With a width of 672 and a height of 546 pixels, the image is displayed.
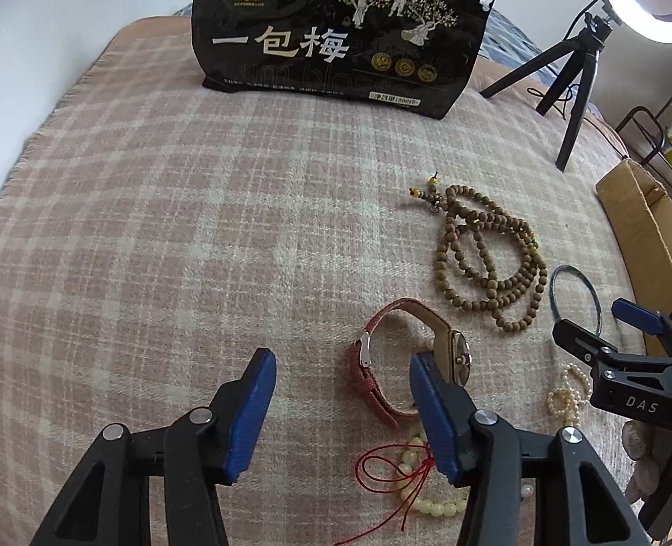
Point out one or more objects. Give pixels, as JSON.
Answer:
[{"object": "red-strapped watch", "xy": [409, 357]}]

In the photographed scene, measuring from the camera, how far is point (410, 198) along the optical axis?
203mm

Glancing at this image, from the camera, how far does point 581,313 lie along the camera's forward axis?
0.620 feet

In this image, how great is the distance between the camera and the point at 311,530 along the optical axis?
112 mm

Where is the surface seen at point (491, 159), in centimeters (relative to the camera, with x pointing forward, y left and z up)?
(24.5, -14.2, 10.5)

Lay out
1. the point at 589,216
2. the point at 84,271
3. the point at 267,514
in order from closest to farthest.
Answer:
the point at 267,514, the point at 84,271, the point at 589,216

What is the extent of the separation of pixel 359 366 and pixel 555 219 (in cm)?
23.0

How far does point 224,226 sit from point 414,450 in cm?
16.1

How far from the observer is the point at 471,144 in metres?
0.25

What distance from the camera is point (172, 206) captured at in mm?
170

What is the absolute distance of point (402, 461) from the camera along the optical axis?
0.437 ft

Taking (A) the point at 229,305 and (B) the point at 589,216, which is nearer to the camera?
(A) the point at 229,305

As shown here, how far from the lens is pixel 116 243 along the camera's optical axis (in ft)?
0.50

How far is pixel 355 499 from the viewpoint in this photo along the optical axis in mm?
122

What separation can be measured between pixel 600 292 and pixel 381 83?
0.887ft

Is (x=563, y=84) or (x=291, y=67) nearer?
(x=291, y=67)

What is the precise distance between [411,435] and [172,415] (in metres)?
0.12

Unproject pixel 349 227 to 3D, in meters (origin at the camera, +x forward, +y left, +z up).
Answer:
(0.185, -0.008, 0.027)
